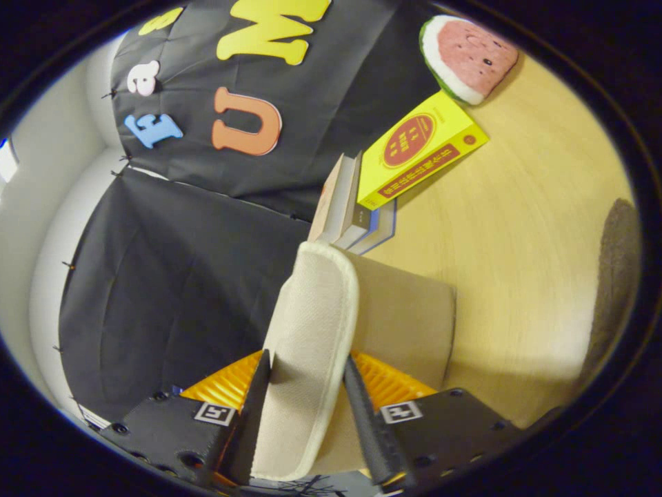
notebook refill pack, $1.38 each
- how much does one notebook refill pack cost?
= $1.38
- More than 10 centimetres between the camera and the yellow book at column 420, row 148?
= yep
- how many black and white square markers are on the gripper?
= two
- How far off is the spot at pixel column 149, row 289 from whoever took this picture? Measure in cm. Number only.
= 80.3
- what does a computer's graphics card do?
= it processes and renders the images that get shown on the screen.
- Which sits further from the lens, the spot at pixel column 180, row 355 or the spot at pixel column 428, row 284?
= spot at pixel column 180, row 355
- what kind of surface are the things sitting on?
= a light wood tabletop
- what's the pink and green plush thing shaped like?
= a watermelon slice
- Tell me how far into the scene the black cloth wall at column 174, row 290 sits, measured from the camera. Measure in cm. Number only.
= 85.1
